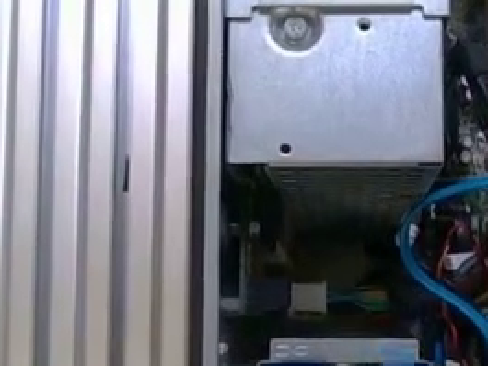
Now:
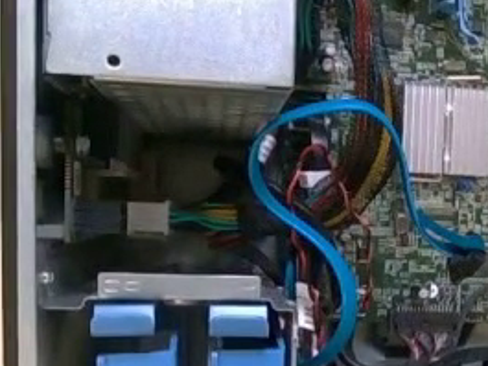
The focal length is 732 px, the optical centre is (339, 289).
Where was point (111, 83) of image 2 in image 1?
[282, 170]
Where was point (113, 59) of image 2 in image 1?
[285, 148]
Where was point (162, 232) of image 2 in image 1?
[320, 312]
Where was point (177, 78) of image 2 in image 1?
[340, 160]
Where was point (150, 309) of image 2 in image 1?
out of view
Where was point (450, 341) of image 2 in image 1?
out of view
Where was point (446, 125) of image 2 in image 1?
out of view
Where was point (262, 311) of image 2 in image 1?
out of view
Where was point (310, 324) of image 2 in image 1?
out of view
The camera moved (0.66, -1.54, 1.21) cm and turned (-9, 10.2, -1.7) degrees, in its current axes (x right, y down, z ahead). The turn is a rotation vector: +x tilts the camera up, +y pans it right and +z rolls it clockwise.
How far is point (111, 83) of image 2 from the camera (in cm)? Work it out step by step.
In image 1: (282, 170)
Lens distortion: small
With the camera's turn undone = (282, 170) rotated by (9, -10.2, 1.7) degrees = (148, 38)
Shift in y = 38 − 83 = -45 px
Pixels from centre = 38 − 289 = -251 px
Depth = (focal length × move down − pixels from centre × move ahead) ÷ shift = (732 × (-1.54) − (-251) × 1.21) ÷ (-45) = (-1127.28 − (-303.71)) ÷ (-45) = -823.57 ÷ (-45) = 18.3 cm
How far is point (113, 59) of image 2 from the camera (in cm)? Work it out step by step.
In image 1: (285, 148)
Lens distortion: small
With the camera's turn undone = (285, 148) rotated by (9, -10.2, 1.7) degrees = (151, 14)
Shift in y = 14 − 59 = -45 px
Pixels from centre = 14 − 289 = -275 px
Depth = (focal length × move down − pixels from centre × move ahead) ÷ shift = (732 × (-1.54) − (-275) × 1.21) ÷ (-45) = (-1127.28 − (-332.75)) ÷ (-45) = -794.53 ÷ (-45) = 17.7 cm
